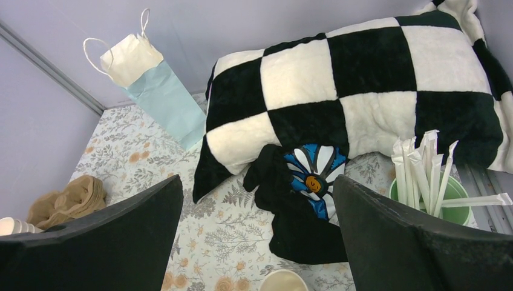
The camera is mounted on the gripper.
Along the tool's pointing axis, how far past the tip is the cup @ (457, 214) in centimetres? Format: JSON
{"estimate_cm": 8.9}
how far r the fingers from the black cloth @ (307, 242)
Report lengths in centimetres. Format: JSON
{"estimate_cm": 41.4}
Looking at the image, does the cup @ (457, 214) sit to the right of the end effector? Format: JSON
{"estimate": true}
